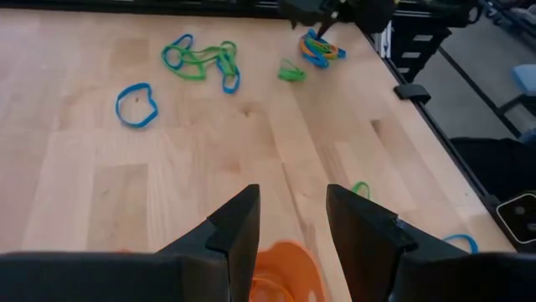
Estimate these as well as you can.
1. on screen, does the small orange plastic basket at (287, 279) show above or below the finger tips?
below
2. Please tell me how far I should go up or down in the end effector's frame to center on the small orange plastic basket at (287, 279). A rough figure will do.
down by 11 cm
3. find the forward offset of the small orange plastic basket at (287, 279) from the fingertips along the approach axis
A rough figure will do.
7 cm
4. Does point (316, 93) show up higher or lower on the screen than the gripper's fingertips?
higher
